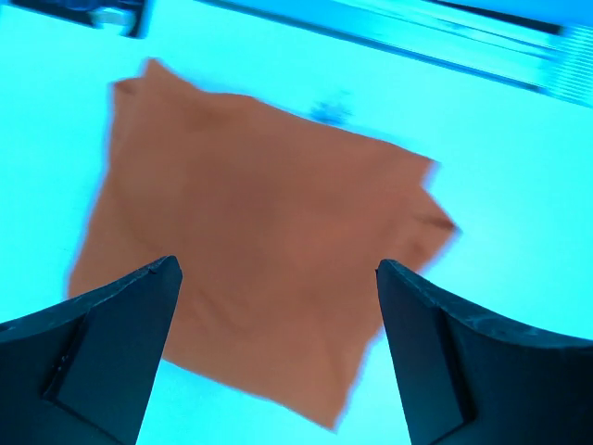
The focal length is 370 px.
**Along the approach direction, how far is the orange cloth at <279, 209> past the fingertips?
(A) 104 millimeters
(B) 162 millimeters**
(A) 104 millimeters

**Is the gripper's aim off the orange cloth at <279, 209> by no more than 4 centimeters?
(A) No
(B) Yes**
(A) No

